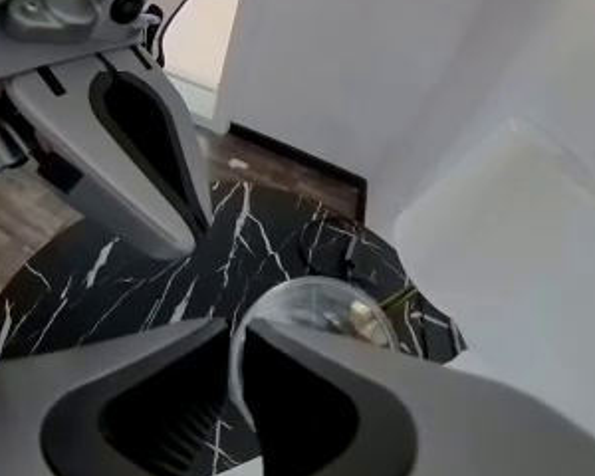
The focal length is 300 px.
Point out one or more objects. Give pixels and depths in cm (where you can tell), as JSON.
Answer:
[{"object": "cup", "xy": [306, 308]}, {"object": "table", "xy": [125, 268], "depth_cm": 41.9}]

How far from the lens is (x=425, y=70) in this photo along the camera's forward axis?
1306 mm

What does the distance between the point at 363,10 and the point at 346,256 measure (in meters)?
1.249

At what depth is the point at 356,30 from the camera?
4.052 feet

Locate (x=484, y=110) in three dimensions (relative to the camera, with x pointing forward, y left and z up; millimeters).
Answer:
(881, -639, 393)

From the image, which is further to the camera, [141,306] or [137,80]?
[141,306]

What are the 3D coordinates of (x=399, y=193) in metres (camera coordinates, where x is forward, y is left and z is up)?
(1.376, -0.477, 0.195)

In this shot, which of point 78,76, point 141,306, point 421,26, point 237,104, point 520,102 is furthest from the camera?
point 237,104

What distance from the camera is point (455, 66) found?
1191mm

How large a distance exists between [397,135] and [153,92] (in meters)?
1.685

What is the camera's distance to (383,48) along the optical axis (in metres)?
1.272

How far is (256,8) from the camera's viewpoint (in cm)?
123.3

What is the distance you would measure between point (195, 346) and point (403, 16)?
1.570 metres

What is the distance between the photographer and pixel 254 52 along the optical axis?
1.413 m

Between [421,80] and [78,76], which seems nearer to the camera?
[78,76]

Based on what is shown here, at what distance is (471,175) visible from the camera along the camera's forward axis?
269mm

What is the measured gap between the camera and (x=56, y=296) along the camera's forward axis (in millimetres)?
350
